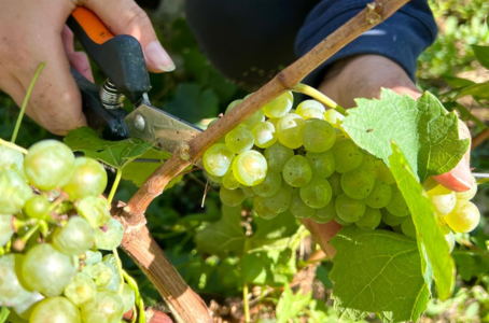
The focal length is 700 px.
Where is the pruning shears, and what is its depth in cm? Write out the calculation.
Position in the image: (121, 87)
Edge pixels: (72, 12), (170, 153)
Apparent span = sqrt((170 - 72)^2 + (153 - 12)^2) = 172 px
Physical span: about 9.7 cm
Depth = focal length * physical span / apparent span = 700 * 9.7 / 172 = 39.5 cm
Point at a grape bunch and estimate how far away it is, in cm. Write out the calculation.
Position in the image: (319, 172)
Edge pixels: (213, 144), (476, 222)
Apparent span = sqrt((476 - 213)^2 + (222 - 144)^2) = 274 px
Physical span: about 13.0 cm
Depth = focal length * physical span / apparent span = 700 * 13.0 / 274 = 33.2 cm
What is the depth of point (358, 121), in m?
0.31
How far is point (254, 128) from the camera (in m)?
0.33
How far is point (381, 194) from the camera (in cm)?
33.3
